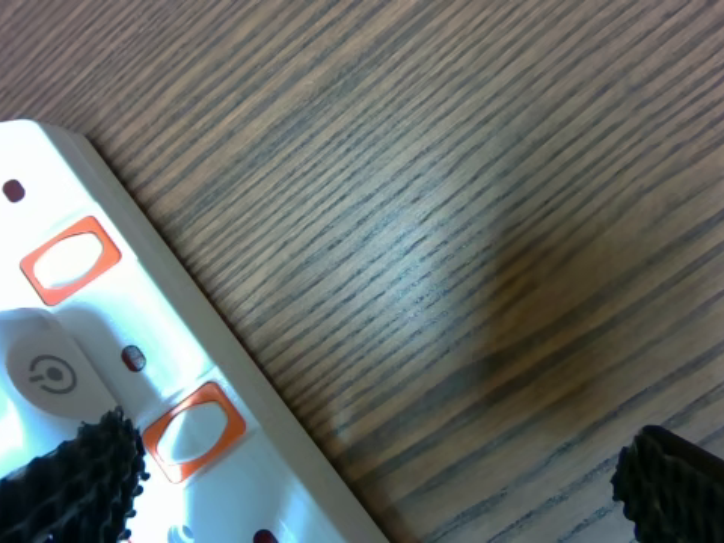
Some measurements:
### Along the viewing direction, how far away is the surface at [169, 214]?
0.148m.

### Where along the depth axis is the surface at [536, 62], counting from the camera?
0.123m.

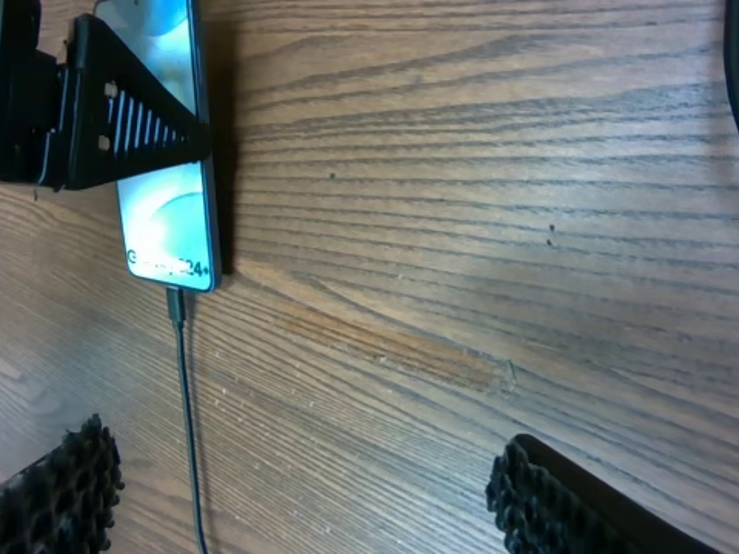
### Along the viewing direction, how far away is the surface at [253, 85]?
0.268m.

### Where along the depth axis is the surface at [559, 31], counting from the camera?
0.197m.

